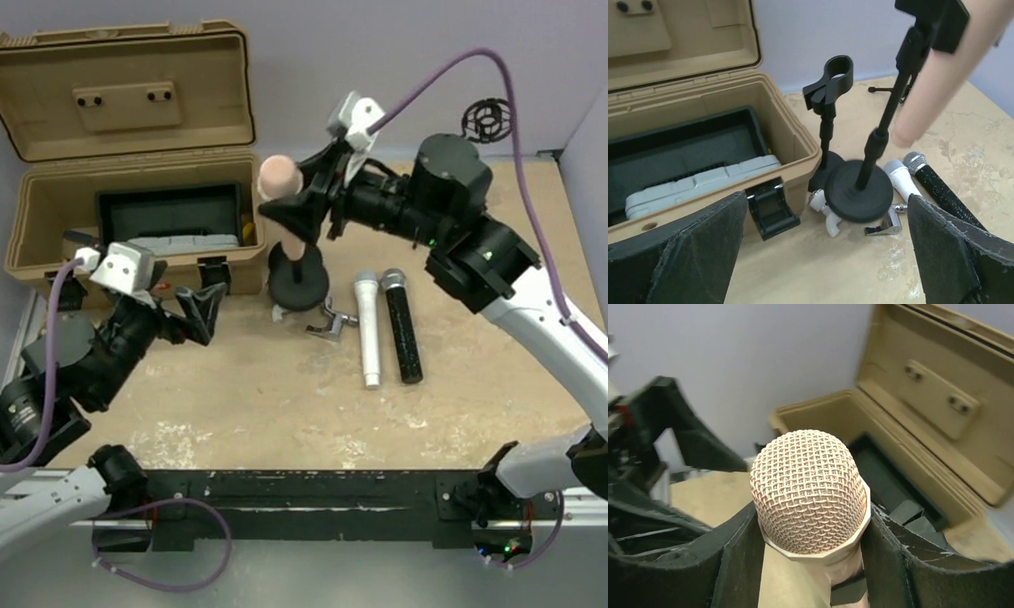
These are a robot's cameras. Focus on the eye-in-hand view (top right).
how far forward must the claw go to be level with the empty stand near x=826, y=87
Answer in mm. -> About 258mm.
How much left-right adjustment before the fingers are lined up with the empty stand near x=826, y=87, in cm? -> 1.5cm to the left.
